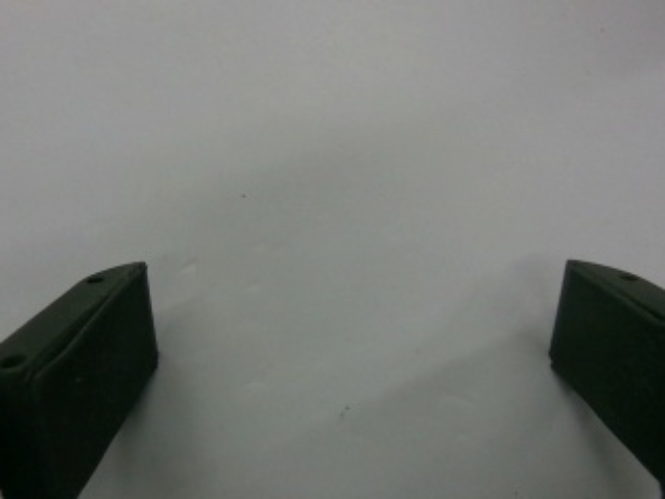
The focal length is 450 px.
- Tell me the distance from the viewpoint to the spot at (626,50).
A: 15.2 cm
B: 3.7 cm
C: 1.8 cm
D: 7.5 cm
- A: 15.2 cm
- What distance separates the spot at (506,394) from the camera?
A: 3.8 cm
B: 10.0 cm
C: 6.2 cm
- B: 10.0 cm
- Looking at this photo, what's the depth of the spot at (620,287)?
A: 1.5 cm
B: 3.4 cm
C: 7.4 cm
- C: 7.4 cm
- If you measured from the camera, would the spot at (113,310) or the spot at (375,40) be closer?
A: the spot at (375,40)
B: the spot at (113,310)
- B: the spot at (113,310)
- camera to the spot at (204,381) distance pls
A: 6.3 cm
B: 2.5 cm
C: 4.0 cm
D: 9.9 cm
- D: 9.9 cm
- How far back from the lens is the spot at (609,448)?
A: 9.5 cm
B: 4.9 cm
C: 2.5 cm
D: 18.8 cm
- A: 9.5 cm
